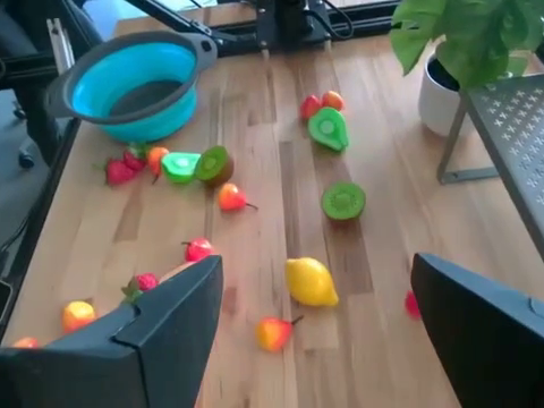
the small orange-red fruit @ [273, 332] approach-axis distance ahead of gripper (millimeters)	182
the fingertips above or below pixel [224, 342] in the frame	above
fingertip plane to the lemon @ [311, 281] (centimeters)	21.0
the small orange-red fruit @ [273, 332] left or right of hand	left
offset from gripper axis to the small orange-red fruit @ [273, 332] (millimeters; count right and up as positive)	[-26, -177]
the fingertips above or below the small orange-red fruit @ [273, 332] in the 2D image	above
